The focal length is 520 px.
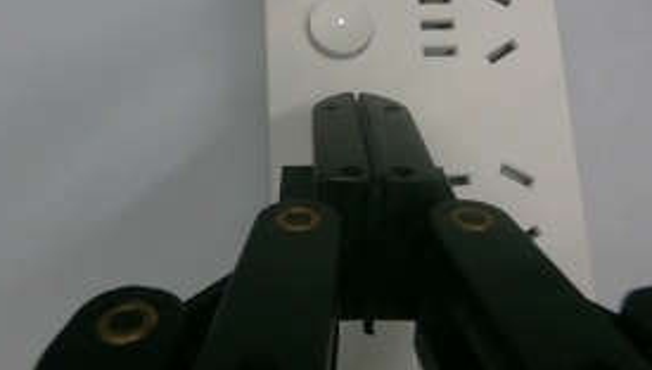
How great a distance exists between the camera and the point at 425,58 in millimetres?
117

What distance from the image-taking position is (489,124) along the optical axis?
116mm

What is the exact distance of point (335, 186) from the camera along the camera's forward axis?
81 millimetres

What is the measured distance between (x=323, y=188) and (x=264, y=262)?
18 mm

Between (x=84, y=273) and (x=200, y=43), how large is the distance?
0.070 m

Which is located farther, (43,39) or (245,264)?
(43,39)

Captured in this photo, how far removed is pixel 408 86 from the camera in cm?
11.6

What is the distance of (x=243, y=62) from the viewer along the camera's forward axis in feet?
0.475

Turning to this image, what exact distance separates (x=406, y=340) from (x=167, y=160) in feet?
0.269

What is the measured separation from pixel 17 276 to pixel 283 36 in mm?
92

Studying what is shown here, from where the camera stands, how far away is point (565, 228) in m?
0.114

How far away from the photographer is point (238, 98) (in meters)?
0.143

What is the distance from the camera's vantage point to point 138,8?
145mm

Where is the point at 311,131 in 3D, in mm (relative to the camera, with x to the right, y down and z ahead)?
(-3, -10, 94)

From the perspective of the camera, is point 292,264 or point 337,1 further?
point 337,1

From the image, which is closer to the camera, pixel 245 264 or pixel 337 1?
pixel 245 264

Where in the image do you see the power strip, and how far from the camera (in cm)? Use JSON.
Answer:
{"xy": [432, 58], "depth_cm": 11.7}

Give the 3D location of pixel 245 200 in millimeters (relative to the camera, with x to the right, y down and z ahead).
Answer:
(-22, 4, 139)
